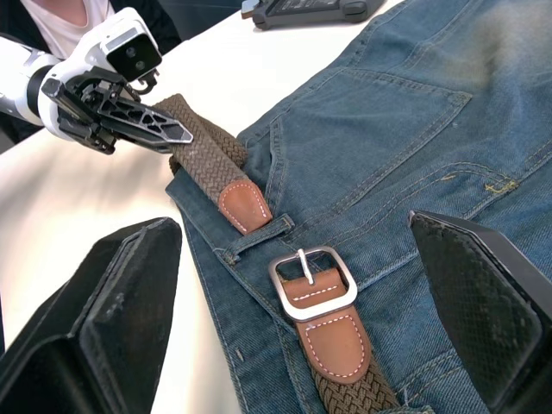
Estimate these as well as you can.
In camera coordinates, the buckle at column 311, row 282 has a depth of 18.4 centimeters.
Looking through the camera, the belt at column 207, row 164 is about 25.5 centimeters away.
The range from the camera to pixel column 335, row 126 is 31.3 centimeters.
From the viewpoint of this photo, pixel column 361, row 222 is 22.8 centimeters away.
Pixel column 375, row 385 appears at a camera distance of 14.2 centimeters.
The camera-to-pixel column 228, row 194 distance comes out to 24.6 centimeters.
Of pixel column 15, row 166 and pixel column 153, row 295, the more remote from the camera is pixel column 15, row 166.
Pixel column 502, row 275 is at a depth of 6.2 centimeters.
